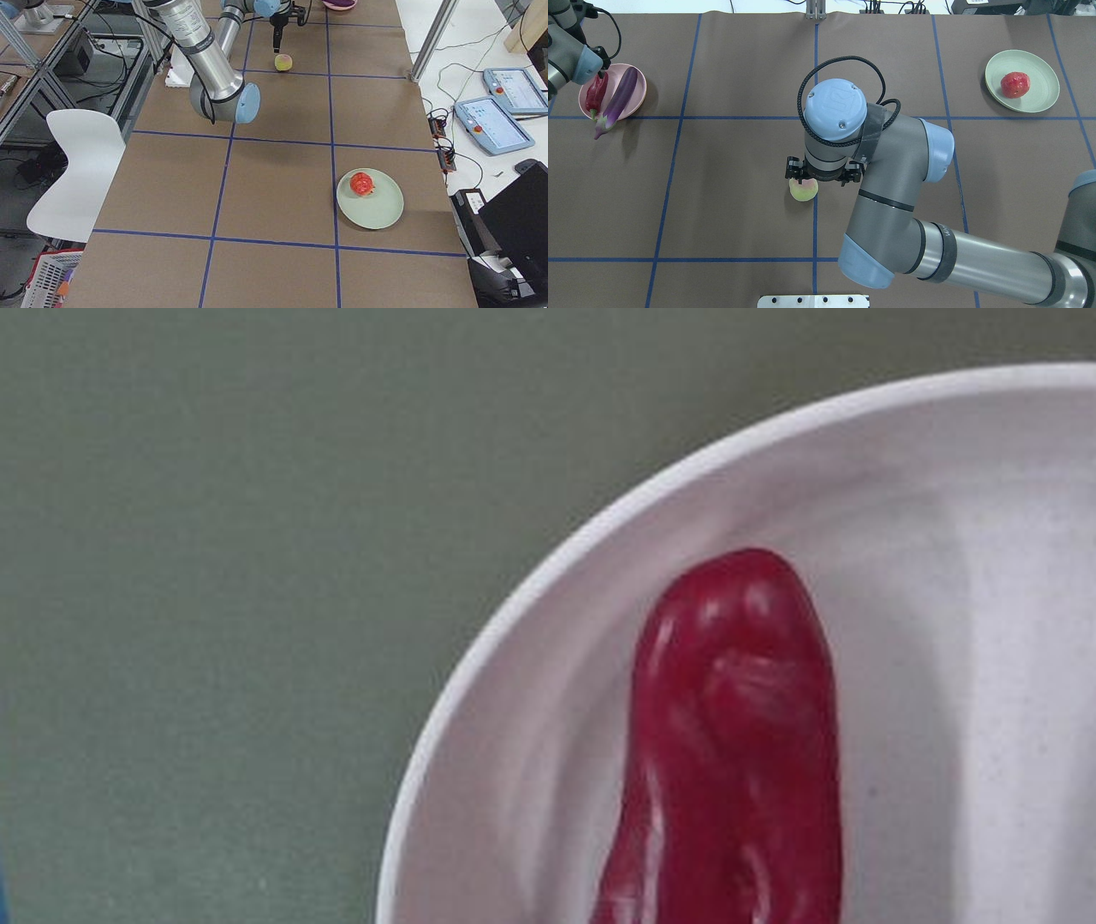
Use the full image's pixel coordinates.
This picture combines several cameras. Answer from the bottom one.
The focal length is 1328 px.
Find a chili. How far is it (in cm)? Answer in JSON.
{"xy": [725, 894], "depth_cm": 19.0}
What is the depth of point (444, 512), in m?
0.221
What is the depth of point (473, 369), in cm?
21.4
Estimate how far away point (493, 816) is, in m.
0.209
